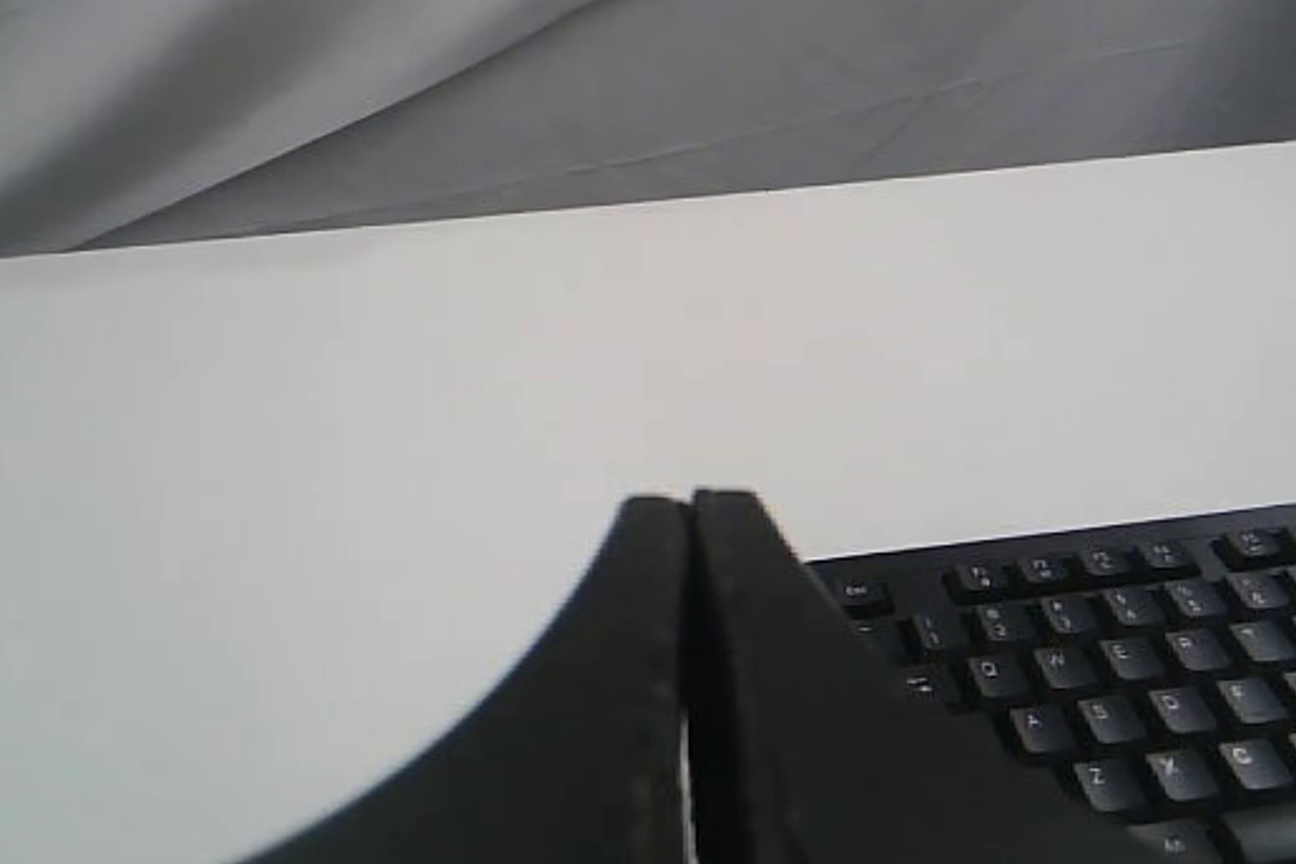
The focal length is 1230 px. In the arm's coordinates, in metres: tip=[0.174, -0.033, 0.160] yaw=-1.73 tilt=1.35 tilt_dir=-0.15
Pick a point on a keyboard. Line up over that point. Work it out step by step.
Keyboard: pixel (1189, 676)
Spot straight below the gripper: below the image
Offset right in the image ≈ 0.130 m
Offset up in the image ≈ 0.141 m
Image right, in the arm's axes = (cos(yaw), sin(yaw)) = (cos(-1.73), sin(-1.73)) = (-0.159, -0.987)
Image up, in the arm's axes = (-sin(yaw), cos(yaw)) = (0.987, -0.159)
Move = offset right × image right + offset up × image up = 0.130 × (-0.159, -0.987) + 0.141 × (0.987, -0.159) = (0.118, -0.151) m
New position = tip + move = (0.174, -0.033) + (0.118, -0.151) = (0.292, -0.184) m
Distance to move = √(0.118² + (-0.151)²) = 0.192 m
Lined up to begin with (within 0.02 m)? 0.192 ≥ 0.02, so no
